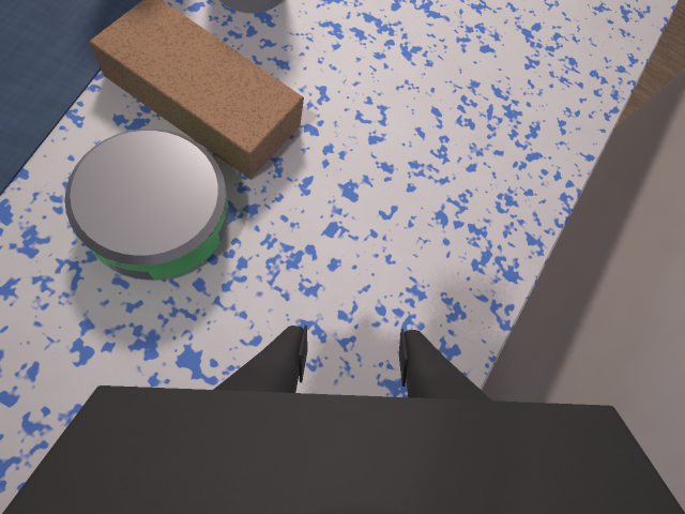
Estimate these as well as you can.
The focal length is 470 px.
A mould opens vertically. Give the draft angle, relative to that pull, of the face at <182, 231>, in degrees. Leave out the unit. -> 90
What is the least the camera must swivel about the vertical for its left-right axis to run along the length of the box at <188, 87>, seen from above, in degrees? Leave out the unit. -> 34
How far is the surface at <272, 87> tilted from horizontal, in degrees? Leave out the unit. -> 0
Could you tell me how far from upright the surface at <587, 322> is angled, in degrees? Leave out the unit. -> 0
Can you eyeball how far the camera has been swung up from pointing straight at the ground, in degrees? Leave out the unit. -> 22
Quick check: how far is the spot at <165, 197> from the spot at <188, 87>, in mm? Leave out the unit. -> 77
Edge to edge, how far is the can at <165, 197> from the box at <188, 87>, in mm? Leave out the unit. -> 13
